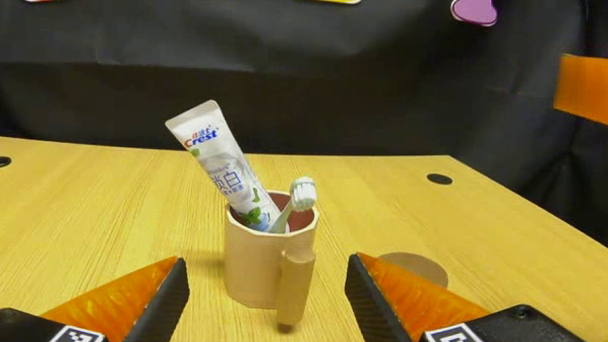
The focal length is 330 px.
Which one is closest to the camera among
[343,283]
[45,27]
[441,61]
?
[343,283]

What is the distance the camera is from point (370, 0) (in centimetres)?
55.2

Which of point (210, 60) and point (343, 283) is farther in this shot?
point (210, 60)

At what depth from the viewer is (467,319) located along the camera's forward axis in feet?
0.300

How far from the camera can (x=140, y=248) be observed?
30.4 centimetres

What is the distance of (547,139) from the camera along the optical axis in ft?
2.211

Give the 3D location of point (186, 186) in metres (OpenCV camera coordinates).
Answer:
(-0.172, 0.029, 0.458)

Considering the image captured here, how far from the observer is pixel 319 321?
25.3 centimetres

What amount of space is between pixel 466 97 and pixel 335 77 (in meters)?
0.315

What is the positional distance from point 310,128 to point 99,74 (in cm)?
42.4

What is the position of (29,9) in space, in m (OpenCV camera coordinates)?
(-0.525, -0.337, 0.381)

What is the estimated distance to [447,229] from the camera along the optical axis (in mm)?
417

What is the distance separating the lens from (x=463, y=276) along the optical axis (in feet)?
1.046

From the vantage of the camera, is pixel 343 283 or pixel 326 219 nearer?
pixel 343 283

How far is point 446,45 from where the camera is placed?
1.988 ft

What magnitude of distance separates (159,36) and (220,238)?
41.5 cm

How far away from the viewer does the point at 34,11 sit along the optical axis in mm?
387

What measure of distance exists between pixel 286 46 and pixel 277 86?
88 millimetres

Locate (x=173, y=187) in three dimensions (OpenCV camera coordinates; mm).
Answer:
(-188, 30, 445)

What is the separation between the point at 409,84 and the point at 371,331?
624 millimetres

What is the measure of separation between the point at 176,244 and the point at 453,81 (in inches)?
25.32

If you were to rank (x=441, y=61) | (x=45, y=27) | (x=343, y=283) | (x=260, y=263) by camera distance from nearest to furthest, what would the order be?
(x=260, y=263), (x=343, y=283), (x=45, y=27), (x=441, y=61)

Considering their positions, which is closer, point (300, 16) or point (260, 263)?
point (260, 263)
